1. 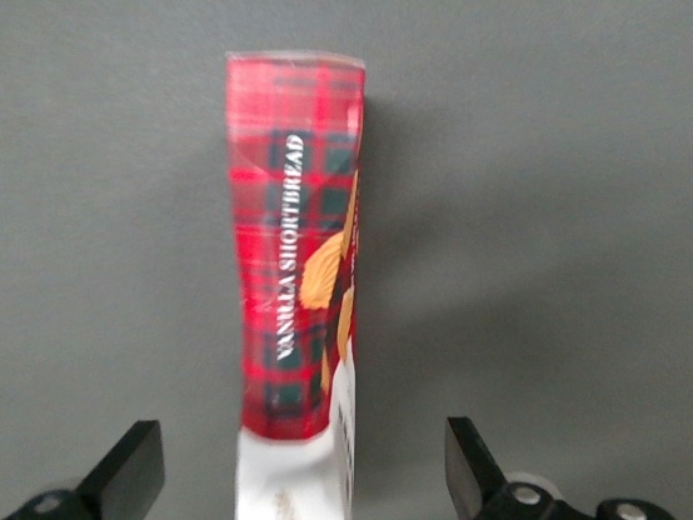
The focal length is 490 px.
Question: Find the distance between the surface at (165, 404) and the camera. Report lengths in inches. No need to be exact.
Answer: 11

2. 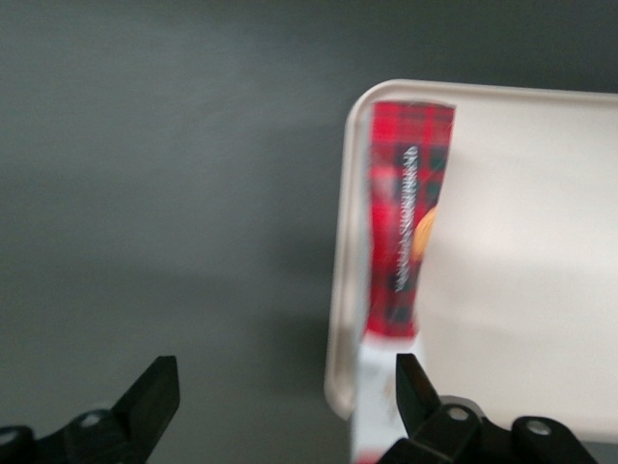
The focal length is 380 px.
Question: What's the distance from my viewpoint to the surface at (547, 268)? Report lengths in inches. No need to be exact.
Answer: 12

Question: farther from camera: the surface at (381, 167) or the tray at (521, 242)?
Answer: tray at (521, 242)

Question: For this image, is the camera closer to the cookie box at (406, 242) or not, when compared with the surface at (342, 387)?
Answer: yes

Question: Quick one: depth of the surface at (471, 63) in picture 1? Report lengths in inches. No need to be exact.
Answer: 9

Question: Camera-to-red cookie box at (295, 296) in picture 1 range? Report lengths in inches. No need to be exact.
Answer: 6

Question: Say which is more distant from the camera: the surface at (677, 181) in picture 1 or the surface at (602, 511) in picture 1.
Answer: surface at (677, 181) in picture 1

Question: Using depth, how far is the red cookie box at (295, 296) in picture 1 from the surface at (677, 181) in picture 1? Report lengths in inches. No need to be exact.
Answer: 9

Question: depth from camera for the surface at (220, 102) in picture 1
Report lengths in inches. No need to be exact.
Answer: 9

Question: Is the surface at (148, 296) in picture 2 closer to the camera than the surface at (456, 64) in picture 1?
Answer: no

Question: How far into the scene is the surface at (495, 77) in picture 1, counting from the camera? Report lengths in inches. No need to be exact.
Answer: 9

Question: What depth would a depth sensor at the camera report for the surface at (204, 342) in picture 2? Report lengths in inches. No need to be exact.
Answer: 12

